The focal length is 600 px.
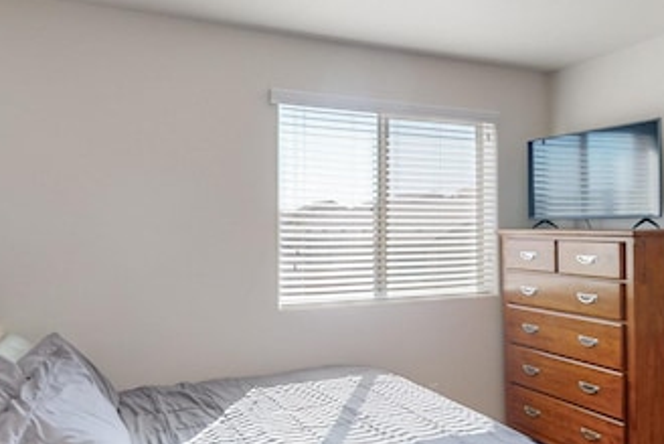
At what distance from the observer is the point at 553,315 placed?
3353 mm

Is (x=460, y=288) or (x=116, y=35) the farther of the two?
(x=460, y=288)

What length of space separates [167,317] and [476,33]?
2.27 metres

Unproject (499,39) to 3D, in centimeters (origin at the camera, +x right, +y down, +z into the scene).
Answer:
(98, -106, 341)

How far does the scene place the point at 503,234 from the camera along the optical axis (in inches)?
147

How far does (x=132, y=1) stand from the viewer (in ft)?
9.92

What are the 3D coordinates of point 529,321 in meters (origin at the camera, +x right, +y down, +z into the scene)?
(1.22, 0.61, 3.55)

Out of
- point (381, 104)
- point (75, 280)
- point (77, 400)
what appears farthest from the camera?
point (381, 104)

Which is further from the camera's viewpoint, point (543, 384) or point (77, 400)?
point (543, 384)

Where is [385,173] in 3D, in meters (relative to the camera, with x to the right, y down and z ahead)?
(0.35, -0.30, 3.69)

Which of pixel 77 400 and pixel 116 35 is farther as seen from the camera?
pixel 116 35

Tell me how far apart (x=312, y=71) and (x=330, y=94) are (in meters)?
0.16

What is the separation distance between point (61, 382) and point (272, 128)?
170 cm

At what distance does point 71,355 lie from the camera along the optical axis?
260 cm

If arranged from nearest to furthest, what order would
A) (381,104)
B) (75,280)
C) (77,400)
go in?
(77,400)
(75,280)
(381,104)

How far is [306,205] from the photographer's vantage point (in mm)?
3499

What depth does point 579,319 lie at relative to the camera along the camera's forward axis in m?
3.16

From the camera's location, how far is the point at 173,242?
3.19m

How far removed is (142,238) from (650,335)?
103 inches

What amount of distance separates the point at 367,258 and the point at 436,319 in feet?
1.95

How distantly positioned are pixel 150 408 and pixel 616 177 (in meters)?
2.66

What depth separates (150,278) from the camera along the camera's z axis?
316cm

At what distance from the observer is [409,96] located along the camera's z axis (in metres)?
3.71
